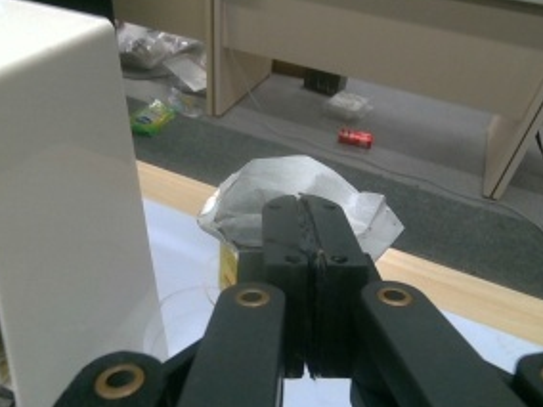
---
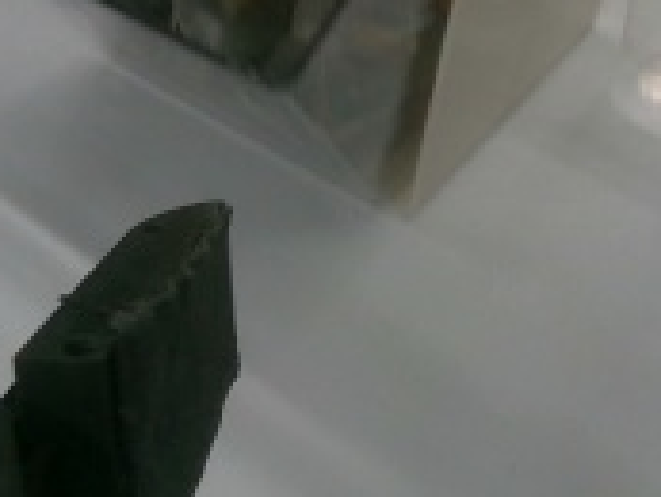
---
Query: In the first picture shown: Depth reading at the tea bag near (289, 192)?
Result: 14 centimetres
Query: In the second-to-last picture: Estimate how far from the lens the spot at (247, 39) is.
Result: 155 centimetres
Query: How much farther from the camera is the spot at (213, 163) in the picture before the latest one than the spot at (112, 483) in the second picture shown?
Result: 147 centimetres
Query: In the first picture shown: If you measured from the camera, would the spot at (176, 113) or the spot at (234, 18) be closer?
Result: the spot at (234, 18)
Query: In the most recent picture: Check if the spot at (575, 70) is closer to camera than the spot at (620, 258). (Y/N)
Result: N
